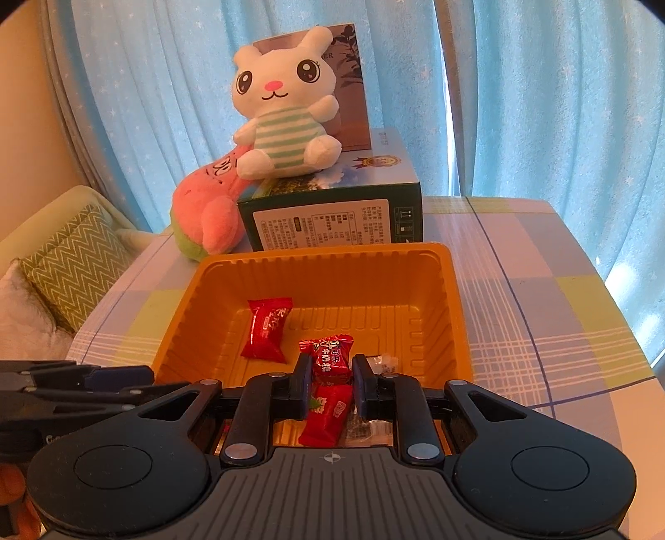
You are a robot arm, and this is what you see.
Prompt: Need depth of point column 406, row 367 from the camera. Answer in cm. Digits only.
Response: 28.1

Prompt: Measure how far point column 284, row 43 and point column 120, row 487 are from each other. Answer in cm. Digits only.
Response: 42.9

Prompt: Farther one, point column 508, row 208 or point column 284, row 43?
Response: point column 508, row 208

